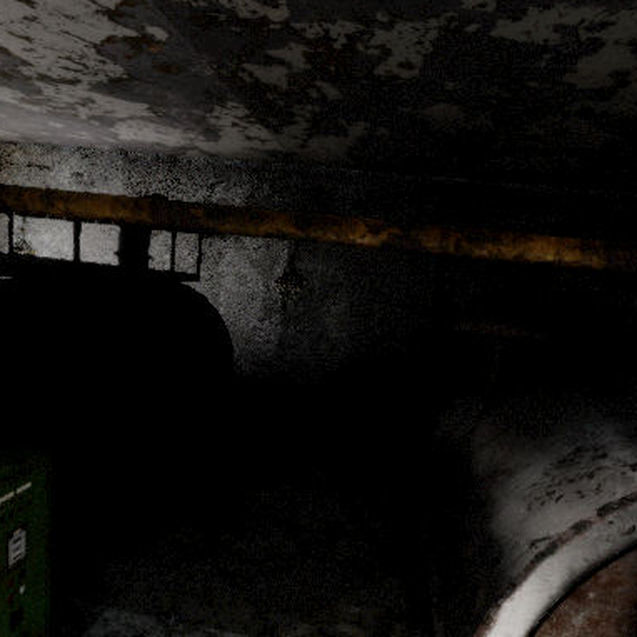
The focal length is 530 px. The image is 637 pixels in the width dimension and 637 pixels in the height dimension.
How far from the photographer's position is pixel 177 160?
14904 mm

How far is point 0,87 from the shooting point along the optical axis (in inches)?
394

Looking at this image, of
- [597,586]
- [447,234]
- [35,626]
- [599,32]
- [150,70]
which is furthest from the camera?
[150,70]

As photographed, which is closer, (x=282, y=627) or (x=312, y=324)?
(x=282, y=627)

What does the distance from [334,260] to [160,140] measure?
16.9 feet

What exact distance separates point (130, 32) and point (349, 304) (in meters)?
8.83

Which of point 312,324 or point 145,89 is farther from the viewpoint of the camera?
point 312,324

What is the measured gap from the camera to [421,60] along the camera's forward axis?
682 cm

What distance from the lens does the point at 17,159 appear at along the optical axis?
15.6 meters

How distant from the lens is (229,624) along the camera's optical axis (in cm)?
611

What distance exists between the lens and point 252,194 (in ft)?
48.2

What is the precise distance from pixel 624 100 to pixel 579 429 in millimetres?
5591

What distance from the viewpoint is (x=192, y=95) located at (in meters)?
9.27

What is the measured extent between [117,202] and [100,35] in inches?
226

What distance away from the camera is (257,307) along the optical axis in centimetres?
1489

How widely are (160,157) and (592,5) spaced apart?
39.4 feet

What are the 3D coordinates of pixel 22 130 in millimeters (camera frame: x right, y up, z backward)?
(-7427, 4601, -13791)

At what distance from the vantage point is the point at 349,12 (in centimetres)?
579

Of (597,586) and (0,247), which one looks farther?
(0,247)

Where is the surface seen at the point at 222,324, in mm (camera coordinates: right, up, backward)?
(-2167, -195, -11983)

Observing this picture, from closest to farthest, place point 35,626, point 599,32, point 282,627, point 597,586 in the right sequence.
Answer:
1. point 597,586
2. point 35,626
3. point 599,32
4. point 282,627

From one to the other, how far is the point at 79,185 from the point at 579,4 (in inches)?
539

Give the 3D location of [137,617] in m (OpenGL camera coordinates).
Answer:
(-2.18, -3.61, -6.04)
